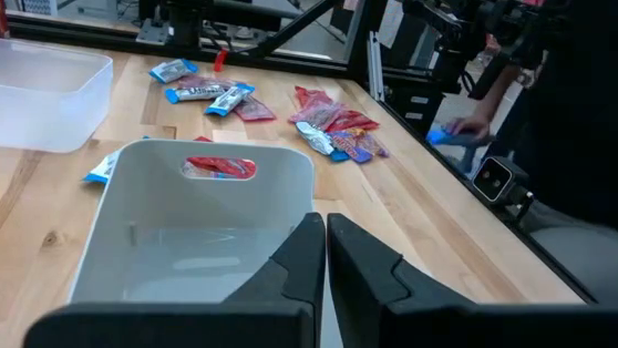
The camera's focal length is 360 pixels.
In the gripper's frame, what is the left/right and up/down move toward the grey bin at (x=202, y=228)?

8.6 cm to the left / 9.6 cm down.

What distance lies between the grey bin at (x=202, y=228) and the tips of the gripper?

Roughly 20.9 cm.

